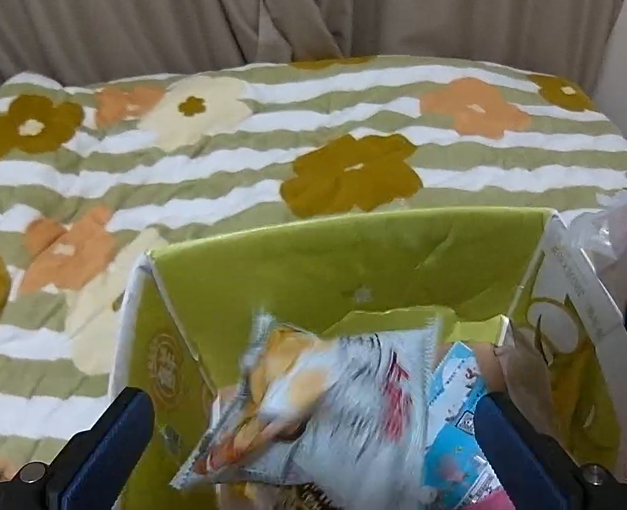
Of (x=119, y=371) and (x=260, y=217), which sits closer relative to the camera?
(x=119, y=371)

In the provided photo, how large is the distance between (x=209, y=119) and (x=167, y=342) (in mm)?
714

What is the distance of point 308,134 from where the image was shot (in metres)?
0.774

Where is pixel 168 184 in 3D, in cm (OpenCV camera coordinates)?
(-27.8, -14.0, 69.4)

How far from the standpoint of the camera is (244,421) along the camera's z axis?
0.152m

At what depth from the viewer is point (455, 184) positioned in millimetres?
651

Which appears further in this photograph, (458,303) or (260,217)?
(260,217)

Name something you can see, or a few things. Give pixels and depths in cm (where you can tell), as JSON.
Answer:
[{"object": "flowered blanket", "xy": [192, 153], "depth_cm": 74.3}, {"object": "open green box", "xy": [347, 259], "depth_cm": 21.2}, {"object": "grey snack packet", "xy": [316, 426]}]

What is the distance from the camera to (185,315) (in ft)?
0.689

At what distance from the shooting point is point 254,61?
3.457ft

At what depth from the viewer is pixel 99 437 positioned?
0.242ft

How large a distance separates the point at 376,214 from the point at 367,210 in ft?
1.373

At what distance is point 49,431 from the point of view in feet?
1.283

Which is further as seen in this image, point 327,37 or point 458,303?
point 327,37

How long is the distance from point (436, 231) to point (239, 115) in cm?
71.9

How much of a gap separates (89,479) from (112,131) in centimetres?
93.4

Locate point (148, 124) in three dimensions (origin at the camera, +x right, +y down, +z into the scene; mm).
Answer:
(-382, -311, 797)

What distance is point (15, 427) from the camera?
389mm
